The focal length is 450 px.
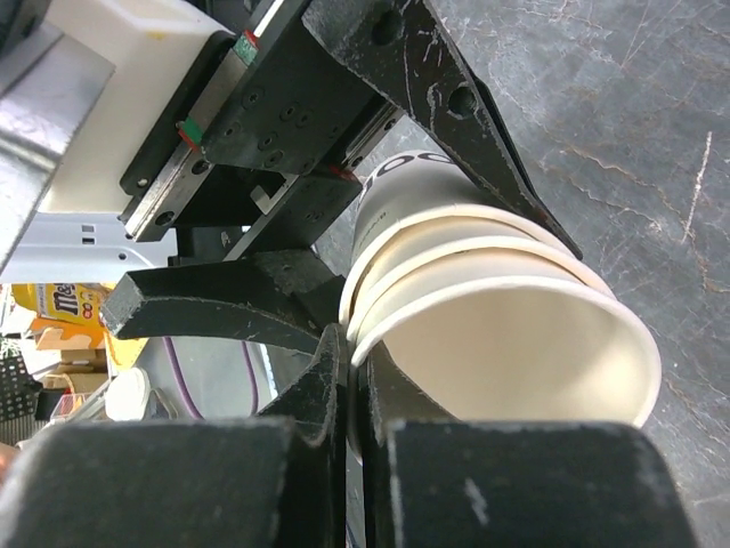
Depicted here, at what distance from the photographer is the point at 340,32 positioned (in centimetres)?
9.0

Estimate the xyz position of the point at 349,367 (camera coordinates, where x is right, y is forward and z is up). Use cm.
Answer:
(-0.3, 11.3, -2.3)

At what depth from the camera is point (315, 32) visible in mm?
92

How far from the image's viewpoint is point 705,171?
272mm

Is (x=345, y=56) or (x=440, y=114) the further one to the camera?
(x=440, y=114)

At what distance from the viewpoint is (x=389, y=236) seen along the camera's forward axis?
134 millimetres

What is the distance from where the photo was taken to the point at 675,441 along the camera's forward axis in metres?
0.27

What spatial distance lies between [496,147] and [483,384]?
0.09 meters

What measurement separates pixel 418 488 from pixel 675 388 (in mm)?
311

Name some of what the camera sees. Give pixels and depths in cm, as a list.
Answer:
- top cup [513, 354]: 16.4 cm

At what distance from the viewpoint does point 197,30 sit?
9.7 centimetres

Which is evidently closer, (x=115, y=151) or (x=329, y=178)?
(x=115, y=151)

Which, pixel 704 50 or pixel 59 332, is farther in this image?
pixel 59 332

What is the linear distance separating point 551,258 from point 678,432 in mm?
232

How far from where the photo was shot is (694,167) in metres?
0.28

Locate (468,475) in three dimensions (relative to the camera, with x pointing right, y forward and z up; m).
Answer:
(0.008, 0.032, -0.014)

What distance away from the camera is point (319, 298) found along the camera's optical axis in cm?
17.7

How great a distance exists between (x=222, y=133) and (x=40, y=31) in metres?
0.04
